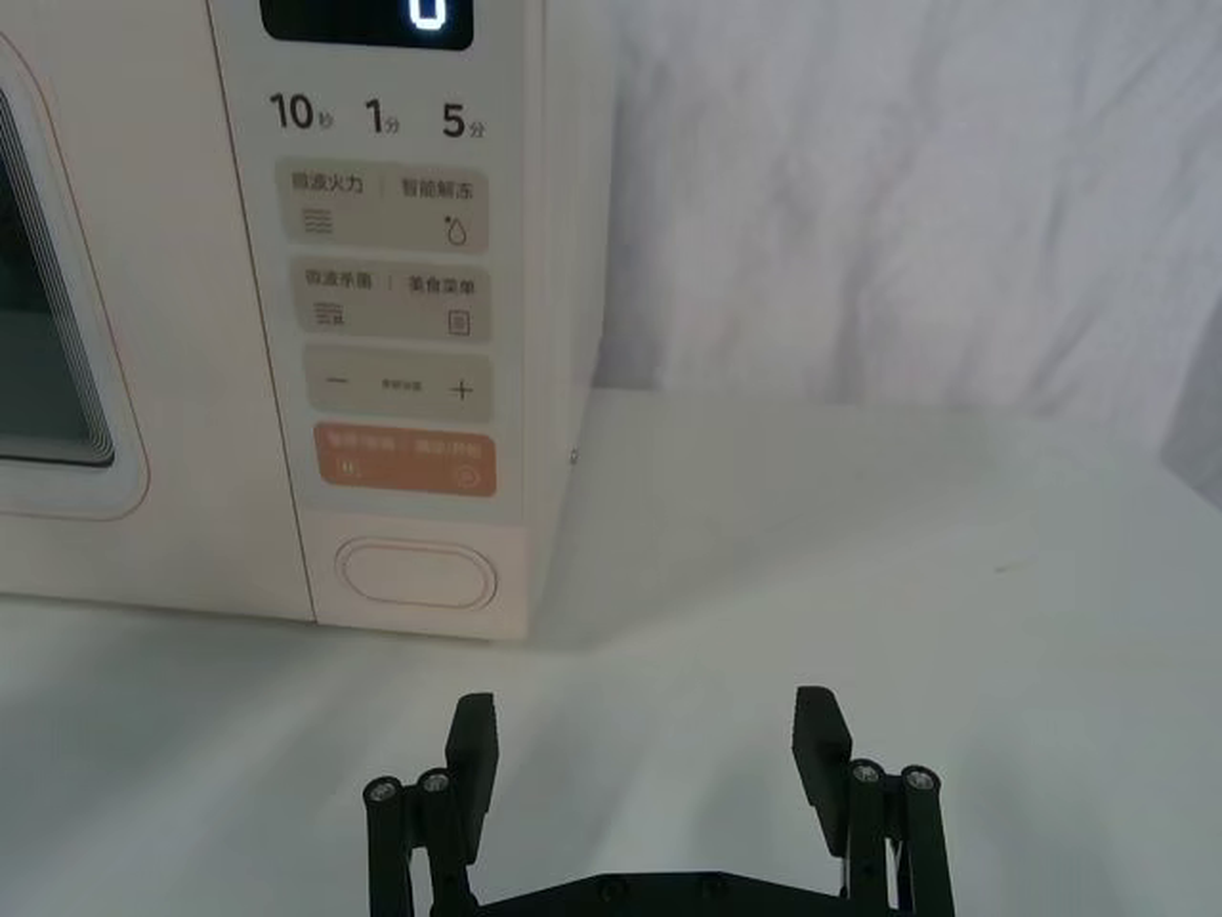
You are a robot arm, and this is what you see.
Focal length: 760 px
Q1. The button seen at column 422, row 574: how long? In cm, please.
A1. 5.6 centimeters

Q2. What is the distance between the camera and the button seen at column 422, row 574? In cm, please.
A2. 26.2 centimeters

